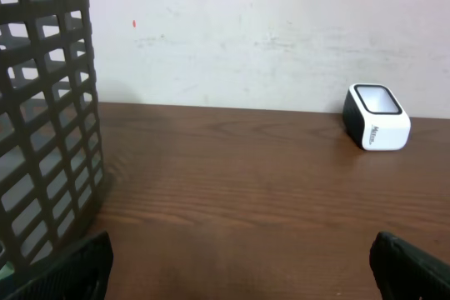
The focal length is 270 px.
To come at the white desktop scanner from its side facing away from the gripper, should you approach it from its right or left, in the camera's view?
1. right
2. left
1

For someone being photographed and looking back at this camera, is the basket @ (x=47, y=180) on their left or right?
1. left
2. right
2

